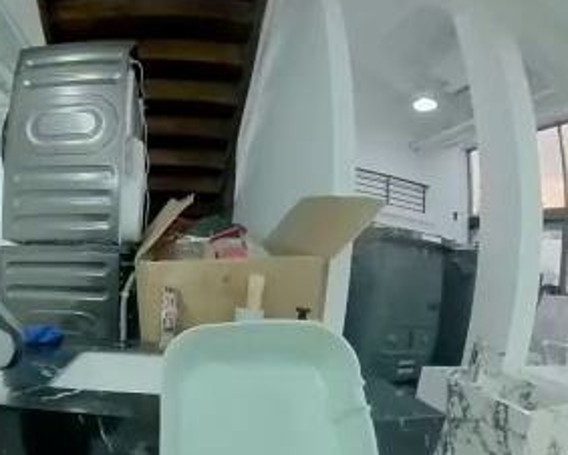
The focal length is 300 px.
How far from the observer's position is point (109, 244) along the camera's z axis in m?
0.98

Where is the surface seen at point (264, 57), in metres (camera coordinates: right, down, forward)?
(-0.069, -1.179, 2.186)

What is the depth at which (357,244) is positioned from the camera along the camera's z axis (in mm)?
1466

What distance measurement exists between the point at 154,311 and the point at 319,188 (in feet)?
2.83

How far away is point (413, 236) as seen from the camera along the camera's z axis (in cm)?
142.4

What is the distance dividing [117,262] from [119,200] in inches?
9.04

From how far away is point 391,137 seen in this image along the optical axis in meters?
6.08

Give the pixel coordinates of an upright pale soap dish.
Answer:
(272, 417)

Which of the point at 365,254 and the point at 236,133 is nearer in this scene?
the point at 365,254

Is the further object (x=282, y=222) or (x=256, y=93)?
(x=256, y=93)

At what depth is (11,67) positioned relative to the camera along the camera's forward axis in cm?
177.3

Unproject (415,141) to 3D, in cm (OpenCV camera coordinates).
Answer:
(239.9, -159.2, 597.9)

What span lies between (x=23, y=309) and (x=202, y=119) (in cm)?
178.6

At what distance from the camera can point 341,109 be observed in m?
1.32

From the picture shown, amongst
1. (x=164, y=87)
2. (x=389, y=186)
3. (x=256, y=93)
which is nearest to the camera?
(x=164, y=87)

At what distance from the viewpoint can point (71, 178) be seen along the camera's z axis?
956 millimetres

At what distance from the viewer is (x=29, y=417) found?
0.26m

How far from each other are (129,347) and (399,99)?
5489 millimetres
